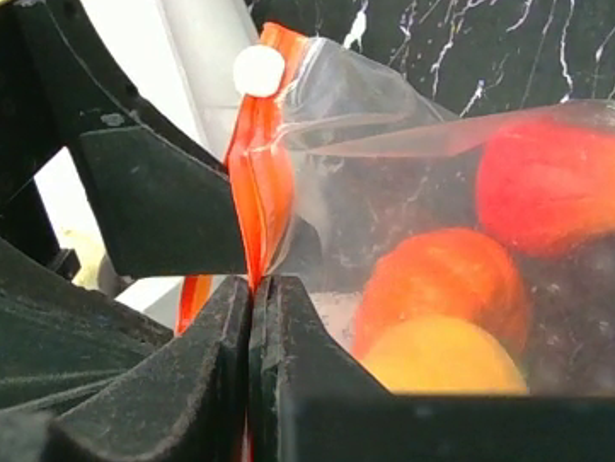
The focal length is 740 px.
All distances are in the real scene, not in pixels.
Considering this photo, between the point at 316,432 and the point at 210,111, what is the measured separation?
34.4 cm

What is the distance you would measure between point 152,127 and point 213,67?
18.2 centimetres

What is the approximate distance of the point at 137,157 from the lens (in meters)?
0.233

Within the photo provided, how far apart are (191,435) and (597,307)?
0.311m

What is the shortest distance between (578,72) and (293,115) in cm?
23.2

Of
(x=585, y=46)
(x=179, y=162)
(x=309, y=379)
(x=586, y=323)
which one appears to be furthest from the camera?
(x=585, y=46)

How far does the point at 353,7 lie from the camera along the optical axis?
47.5cm

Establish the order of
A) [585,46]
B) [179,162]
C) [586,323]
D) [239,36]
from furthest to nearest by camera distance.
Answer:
[239,36]
[585,46]
[586,323]
[179,162]

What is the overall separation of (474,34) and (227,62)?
143 mm

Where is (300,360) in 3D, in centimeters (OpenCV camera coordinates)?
(-0.1, 1.7, 9.7)

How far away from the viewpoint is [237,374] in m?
0.113

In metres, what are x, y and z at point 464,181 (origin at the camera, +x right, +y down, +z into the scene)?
(0.058, -0.019, 0.277)

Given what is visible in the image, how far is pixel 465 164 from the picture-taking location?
0.277 metres

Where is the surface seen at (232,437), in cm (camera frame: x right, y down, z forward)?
(-1.1, 3.1, 11.1)

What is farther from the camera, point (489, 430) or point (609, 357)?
point (609, 357)

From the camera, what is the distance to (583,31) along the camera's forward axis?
0.382 meters

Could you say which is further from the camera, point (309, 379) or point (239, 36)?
point (239, 36)

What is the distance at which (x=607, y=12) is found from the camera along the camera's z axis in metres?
0.374

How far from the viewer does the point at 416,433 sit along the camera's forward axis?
0.033 meters

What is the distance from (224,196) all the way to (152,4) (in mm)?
184

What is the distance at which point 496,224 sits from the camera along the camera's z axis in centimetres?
27.9

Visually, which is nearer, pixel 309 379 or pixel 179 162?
pixel 309 379

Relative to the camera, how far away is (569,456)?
32mm
